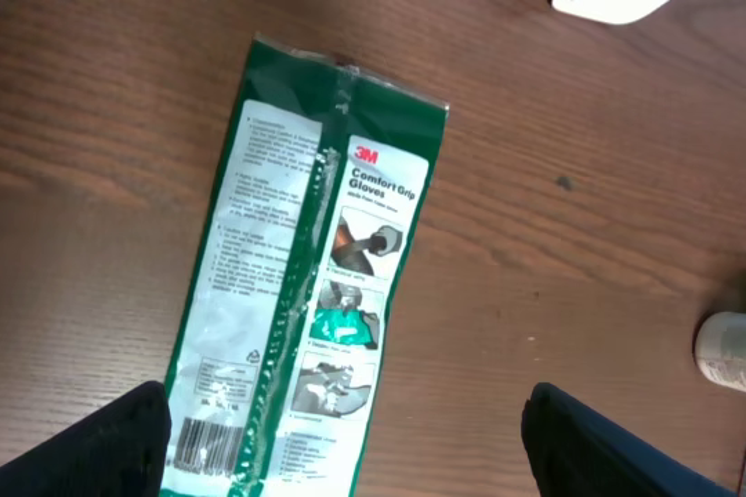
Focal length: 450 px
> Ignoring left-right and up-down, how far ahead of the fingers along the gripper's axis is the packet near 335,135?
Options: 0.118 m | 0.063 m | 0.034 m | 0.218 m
0.218 m
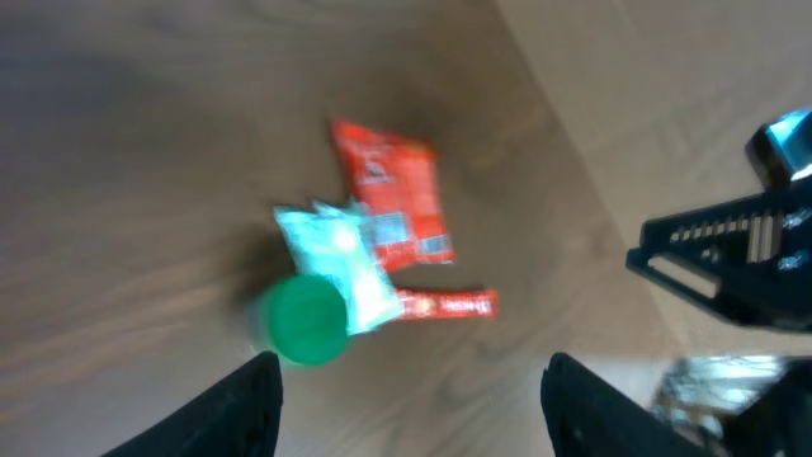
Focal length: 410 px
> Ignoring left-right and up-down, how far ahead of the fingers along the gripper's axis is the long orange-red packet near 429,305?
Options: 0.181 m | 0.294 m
0.294 m
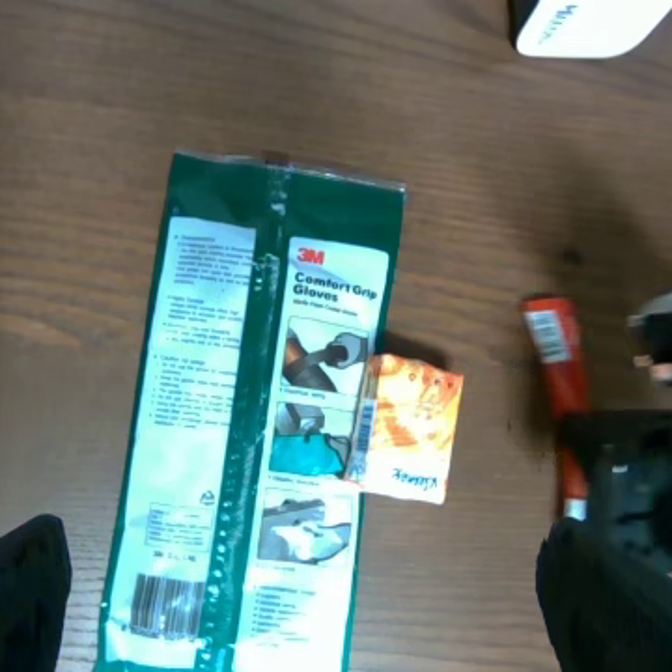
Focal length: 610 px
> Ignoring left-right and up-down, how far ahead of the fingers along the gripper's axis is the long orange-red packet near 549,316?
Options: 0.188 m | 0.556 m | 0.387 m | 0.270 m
0.270 m
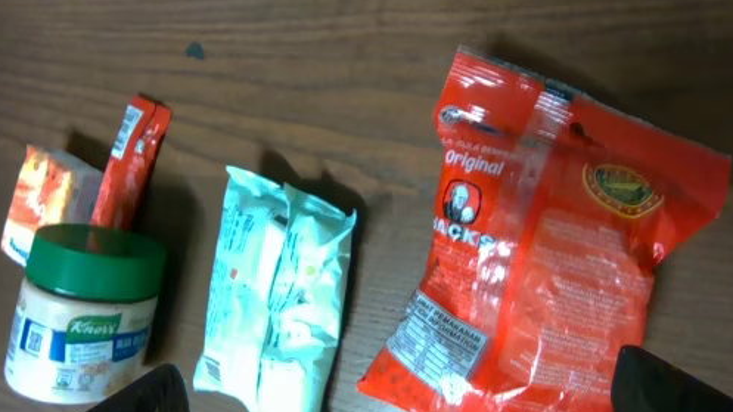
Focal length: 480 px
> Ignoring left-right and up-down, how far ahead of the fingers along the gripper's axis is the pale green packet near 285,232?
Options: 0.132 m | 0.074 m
0.132 m
